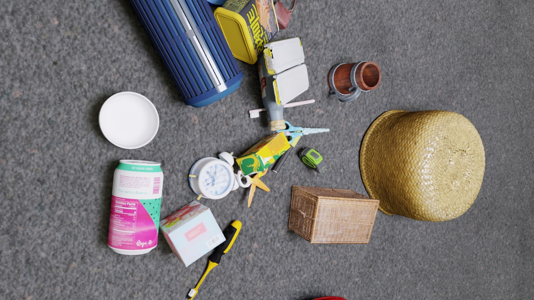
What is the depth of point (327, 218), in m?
0.872
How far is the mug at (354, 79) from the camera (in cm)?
92.8
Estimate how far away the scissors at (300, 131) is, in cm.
90.8
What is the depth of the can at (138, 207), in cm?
71.4
